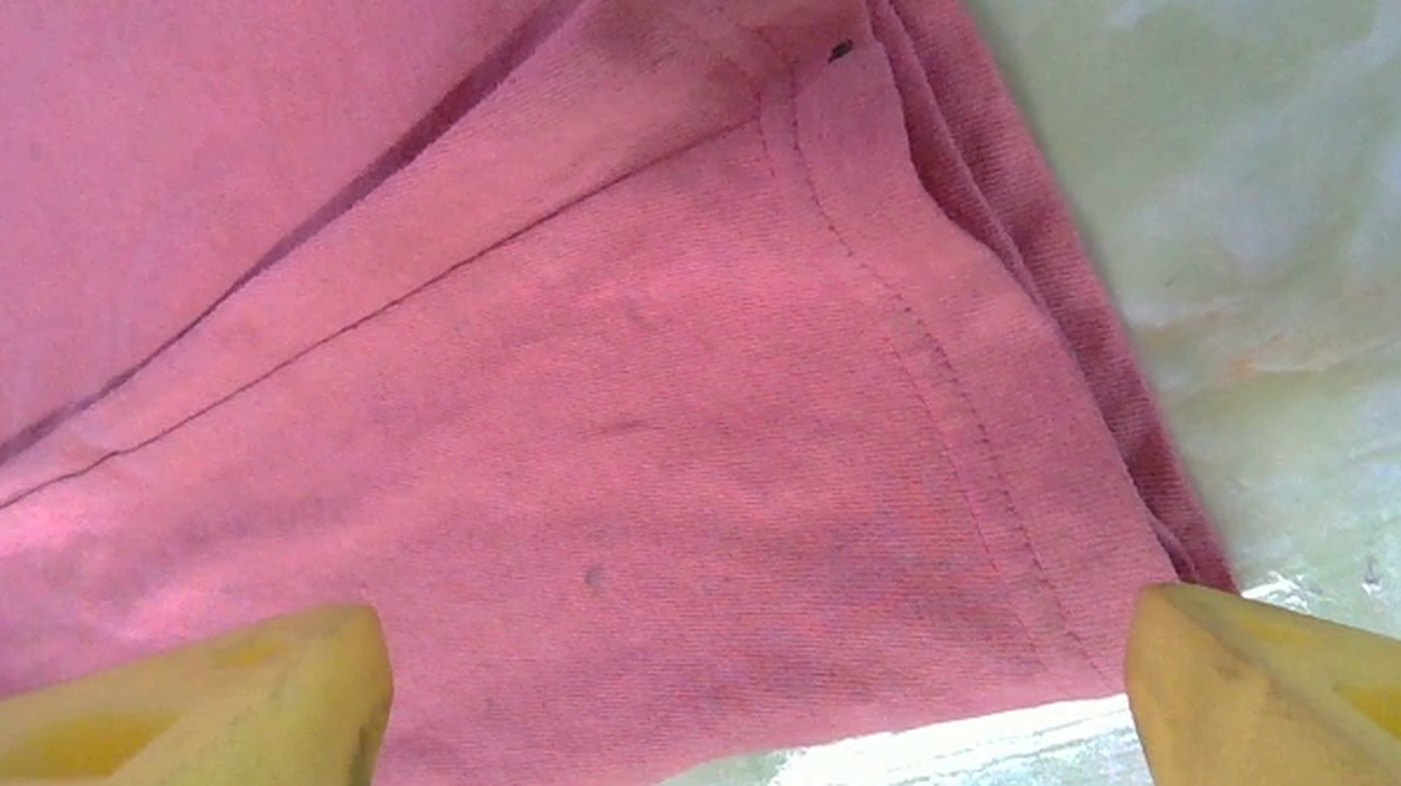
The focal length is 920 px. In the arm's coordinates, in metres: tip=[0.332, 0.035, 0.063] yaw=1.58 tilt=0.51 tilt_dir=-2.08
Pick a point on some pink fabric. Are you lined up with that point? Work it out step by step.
Pink fabric: pixel (531, 242)
Where the gripper would land: (898, 464)
Error right in the image ~ -0.064 m
Error up in the image ~ 0.032 m
Image right, in the arm's axes = (cos(yaw), sin(yaw)) = (cos(1.58), sin(1.58)) = (-0.009, 1.000)
Image up, in the arm's axes = (-sin(yaw), cos(yaw)) = (-1.000, -0.009)
Move = error right * image right + error up * image up = -0.064 * (-0.009, 1.000) + 0.032 * (-1.000, -0.009) = (-0.031, -0.064) m
Goal = tip + move = (0.332, 0.035) + (-0.031, -0.064) = (0.301, -0.029) m
Distance to move = sqrt((-0.031)**2 + (-0.064)**2) = 0.071 m
Lined up (within 0.02 m)? 0.071 >= 0.02, so no
